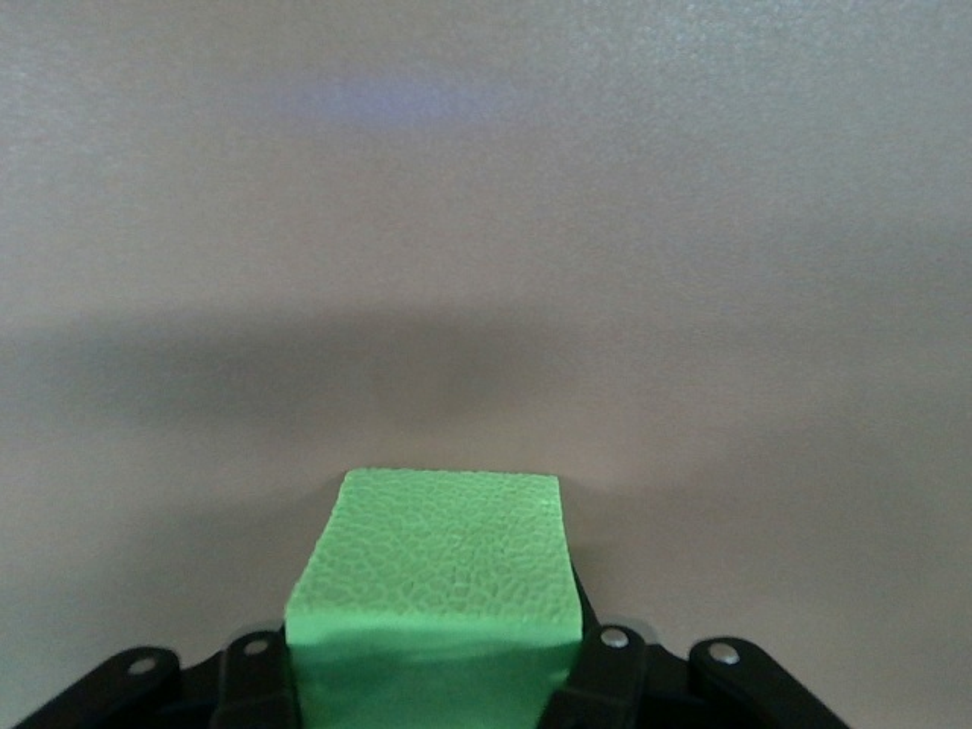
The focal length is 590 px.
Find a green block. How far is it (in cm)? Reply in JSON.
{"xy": [433, 608], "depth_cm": 11.0}
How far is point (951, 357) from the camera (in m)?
0.149
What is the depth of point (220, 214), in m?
0.139
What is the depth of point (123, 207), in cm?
13.9
